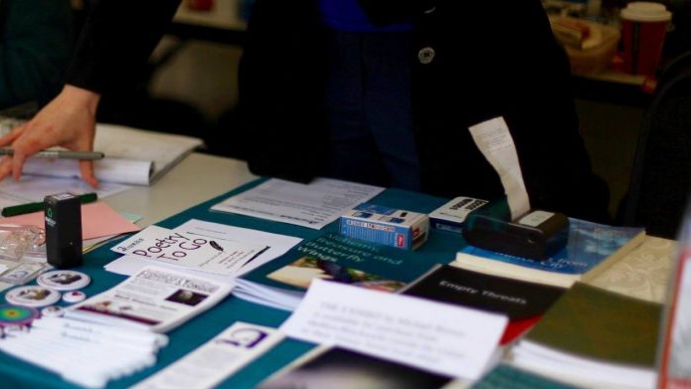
How long is the blue book near (566, 263), as best you can tell? Tell me briefly.
Answer:
About 0.6 ft.
How much length does the book with teal cover near (346, 262) have? Tell me briefly.
Answer:
It comes to about 0.7 ft.
Kindly provide the distance between the paper pamphlet near (397, 328) and the book with teal cover near (346, 262). Tell me briefly.
Answer:
Somewhere around 0.6 ft.
Can you tell how far the book with teal cover near (346, 262) is from the camera? Tell me briefly.
Answer:
Close to 5.2 ft.
